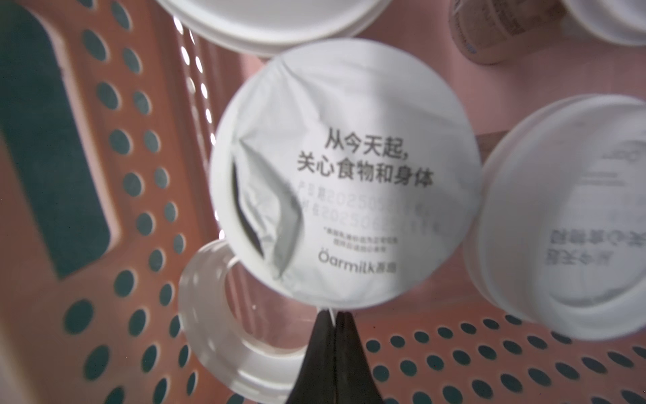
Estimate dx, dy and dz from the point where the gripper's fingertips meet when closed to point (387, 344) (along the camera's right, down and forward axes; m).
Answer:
(0.036, 0.037, 0.049)

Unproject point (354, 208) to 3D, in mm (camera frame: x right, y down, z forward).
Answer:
(7, 3, 66)

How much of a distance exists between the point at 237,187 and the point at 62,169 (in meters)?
0.119

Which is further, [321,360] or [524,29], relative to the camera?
[524,29]

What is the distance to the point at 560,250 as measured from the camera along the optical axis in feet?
0.251

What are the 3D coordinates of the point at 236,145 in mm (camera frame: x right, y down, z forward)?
(-27, -14, 65)

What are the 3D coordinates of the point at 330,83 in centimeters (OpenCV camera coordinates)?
(0.0, -3.0, 6.4)

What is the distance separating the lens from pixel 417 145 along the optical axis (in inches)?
2.56

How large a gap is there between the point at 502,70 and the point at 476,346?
0.156 meters

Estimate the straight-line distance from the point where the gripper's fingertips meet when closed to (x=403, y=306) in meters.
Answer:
0.079

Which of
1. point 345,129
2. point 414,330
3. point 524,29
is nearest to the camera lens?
point 345,129

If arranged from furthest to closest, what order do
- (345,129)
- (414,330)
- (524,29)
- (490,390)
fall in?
(414,330) > (490,390) > (524,29) > (345,129)

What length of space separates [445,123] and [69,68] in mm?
116

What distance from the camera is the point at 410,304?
15.4 centimetres

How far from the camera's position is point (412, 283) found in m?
0.070

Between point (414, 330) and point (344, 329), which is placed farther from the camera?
point (414, 330)

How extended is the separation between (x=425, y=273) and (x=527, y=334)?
0.138m

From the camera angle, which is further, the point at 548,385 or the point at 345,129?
the point at 548,385

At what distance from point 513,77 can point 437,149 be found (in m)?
0.114

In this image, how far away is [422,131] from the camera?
0.213ft

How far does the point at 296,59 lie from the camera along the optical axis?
64mm

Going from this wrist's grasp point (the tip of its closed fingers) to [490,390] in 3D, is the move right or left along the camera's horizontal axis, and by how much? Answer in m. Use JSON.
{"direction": "right", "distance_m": 0.082}

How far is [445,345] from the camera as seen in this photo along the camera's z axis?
0.142 m

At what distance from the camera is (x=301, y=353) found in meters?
0.113

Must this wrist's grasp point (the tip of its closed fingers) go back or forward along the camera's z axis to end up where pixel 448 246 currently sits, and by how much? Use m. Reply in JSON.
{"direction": "back", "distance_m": 0.024}

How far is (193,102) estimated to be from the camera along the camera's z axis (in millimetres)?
113

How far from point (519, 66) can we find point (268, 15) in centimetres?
14.5
